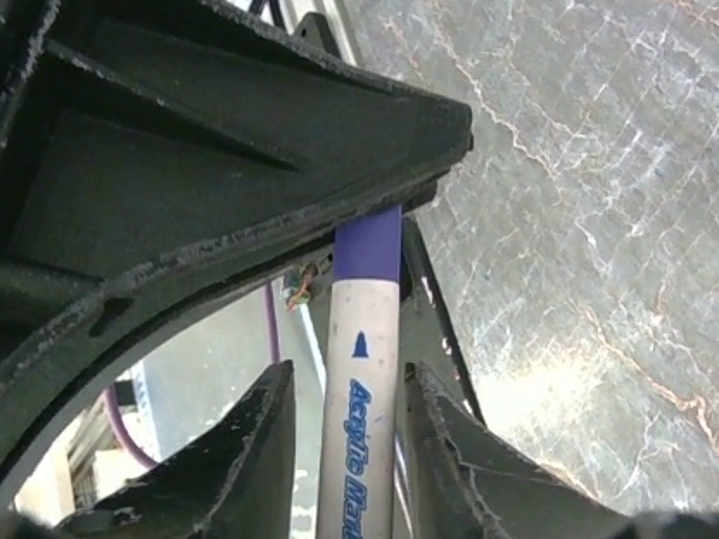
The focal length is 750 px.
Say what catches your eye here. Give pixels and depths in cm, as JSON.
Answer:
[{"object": "marker", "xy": [355, 444], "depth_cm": 12.7}]

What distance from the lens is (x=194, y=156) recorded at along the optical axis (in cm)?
13.5

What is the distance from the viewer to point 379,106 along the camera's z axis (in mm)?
150

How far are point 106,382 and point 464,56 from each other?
0.918ft

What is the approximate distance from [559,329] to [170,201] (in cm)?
22.9

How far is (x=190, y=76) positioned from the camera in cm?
14.1

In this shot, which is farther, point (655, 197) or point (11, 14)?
point (655, 197)

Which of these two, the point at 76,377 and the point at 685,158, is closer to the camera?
the point at 76,377

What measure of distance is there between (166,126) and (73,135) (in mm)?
16

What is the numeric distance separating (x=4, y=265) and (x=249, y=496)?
5.8 cm

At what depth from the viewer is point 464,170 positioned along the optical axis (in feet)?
1.22

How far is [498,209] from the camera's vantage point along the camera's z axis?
1.153 feet

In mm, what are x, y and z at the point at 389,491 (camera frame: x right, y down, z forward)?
(5, 38, 126)

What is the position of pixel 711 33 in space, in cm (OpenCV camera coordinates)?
(12.3, -8.3, 26.4)

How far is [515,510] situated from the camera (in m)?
0.08

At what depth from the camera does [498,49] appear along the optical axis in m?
0.35

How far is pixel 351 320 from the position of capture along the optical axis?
137 mm

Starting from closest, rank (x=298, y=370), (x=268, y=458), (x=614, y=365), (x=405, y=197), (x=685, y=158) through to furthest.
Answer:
(x=268, y=458), (x=405, y=197), (x=685, y=158), (x=614, y=365), (x=298, y=370)
